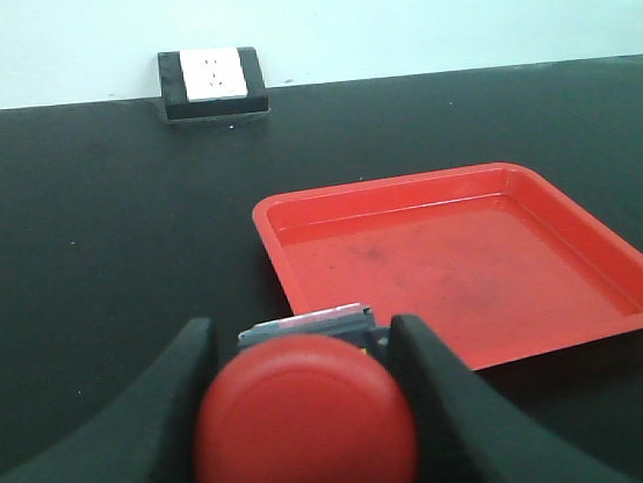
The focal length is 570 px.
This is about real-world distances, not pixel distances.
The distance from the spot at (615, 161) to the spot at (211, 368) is 77.2 cm.
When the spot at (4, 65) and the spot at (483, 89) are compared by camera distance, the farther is the spot at (483, 89).
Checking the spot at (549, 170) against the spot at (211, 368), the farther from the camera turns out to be the spot at (549, 170).
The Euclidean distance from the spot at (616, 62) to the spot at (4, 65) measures 102.6 cm.
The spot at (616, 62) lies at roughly 106.8 cm from the camera.
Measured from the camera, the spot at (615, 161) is 75.4 cm away.
